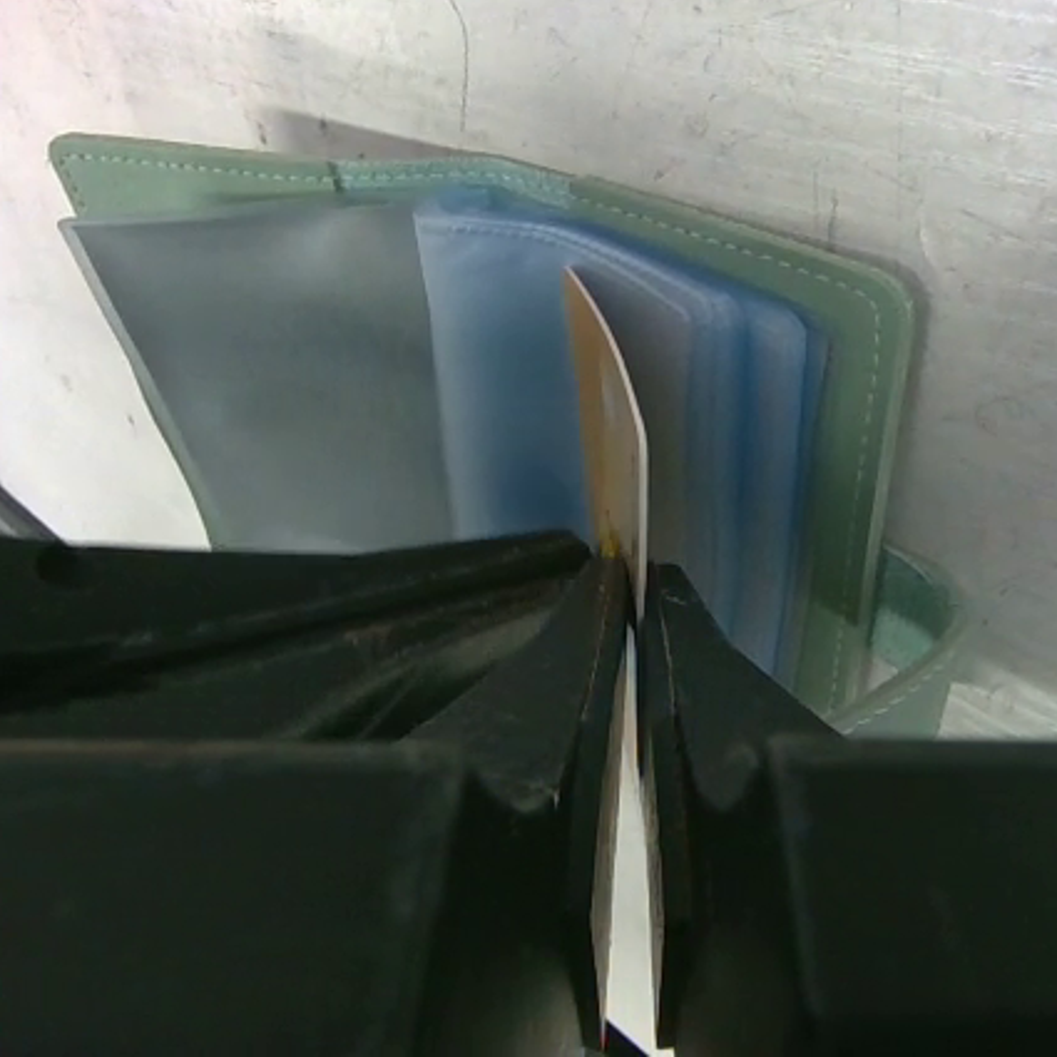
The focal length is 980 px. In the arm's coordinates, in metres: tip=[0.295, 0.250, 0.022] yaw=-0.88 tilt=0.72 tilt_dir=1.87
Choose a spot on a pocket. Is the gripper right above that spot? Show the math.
Pocket: at (498, 339)
Going straight down, the gripper lands at: (706, 520)
Gap right in the picture ≈ -0.047 m
Gap up in the picture ≈ 0.017 m
Picture right, in the arm's axes = (cos(yaw), sin(yaw)) = (cos(-0.88), sin(-0.88)) = (0.637, -0.771)
Picture up, in the arm's axes = (-sin(yaw), cos(yaw)) = (0.771, 0.637)
Move = gap right * picture right + gap up * picture up = -0.047 * (0.637, -0.771) + 0.017 * (0.771, 0.637) = (-0.017, 0.047) m
Target = tip + move = (0.295, 0.250) + (-0.017, 0.047) = (0.278, 0.297) m
Distance to move = sqrt((-0.017)^2 + 0.047^2) = 0.050 m
Lined up (within 0.02 m)? 0.050 >= 0.02, so no
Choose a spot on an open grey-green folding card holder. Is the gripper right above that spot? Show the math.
Open grey-green folding card holder: at (864, 361)
Going straight down, the gripper lands at: (706, 520)
Gap right in the picture ≈ 0.023 m
Gap up in the picture ≈ 0.037 m
Picture right, in the arm's axes = (cos(yaw), sin(yaw)) = (cos(-0.88), sin(-0.88)) = (0.637, -0.771)
Picture up, in the arm's axes = (-sin(yaw), cos(yaw)) = (0.771, 0.637)
Move = gap right * picture right + gap up * picture up = 0.023 * (0.637, -0.771) + 0.037 * (0.771, 0.637) = (0.043, 0.006) m
Target = tip + move = (0.295, 0.250) + (0.043, 0.006) = (0.338, 0.256) m
Distance to move = sqrt(0.043^2 + 0.006^2) = 0.043 m
Lined up (within 0.02 m)? 0.043 >= 0.02, so no
